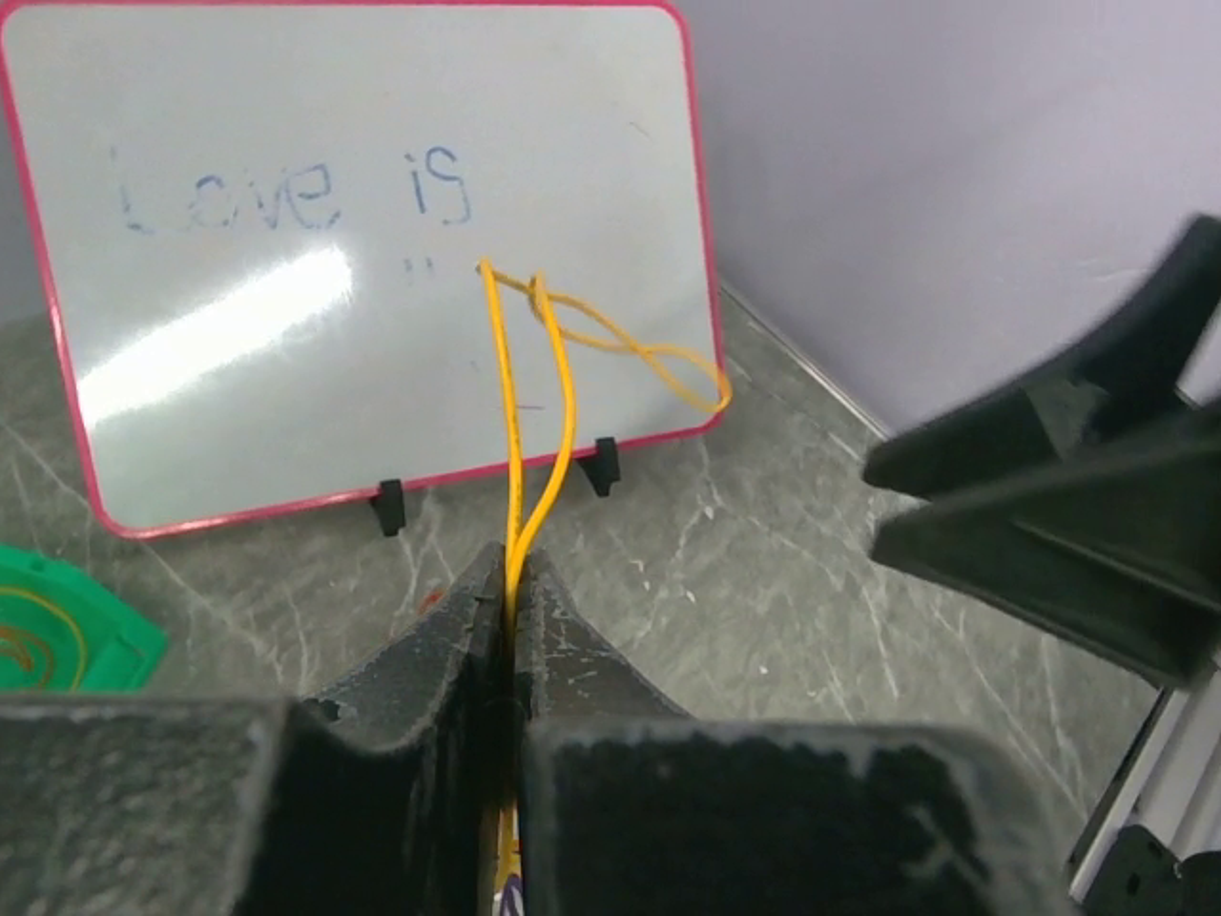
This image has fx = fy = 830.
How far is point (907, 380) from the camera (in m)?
0.73
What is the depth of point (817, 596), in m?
0.59
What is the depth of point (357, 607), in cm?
49.9
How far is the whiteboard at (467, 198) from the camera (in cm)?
51.8
